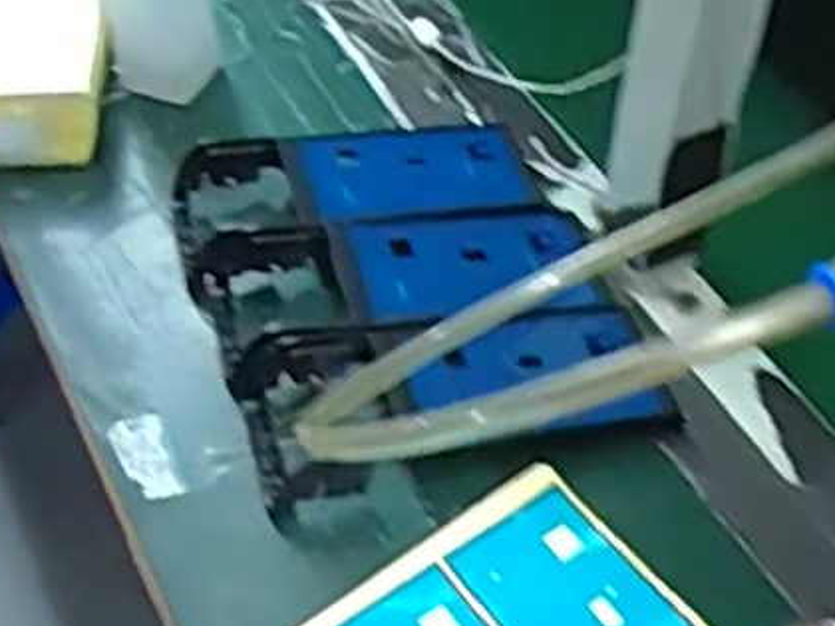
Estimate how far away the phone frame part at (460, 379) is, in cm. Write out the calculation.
Endpoints: (248, 444), (638, 333)
True size ~ 20.8 cm
Size in pixels = sqrt((638 - 248)**2 + (444 - 333)**2) = 405 px
Focal length ~ 1260 px
Distance from the camera = focal length * true size / size in pixels = 1260 * 20.8 / 405 = 64.7 cm
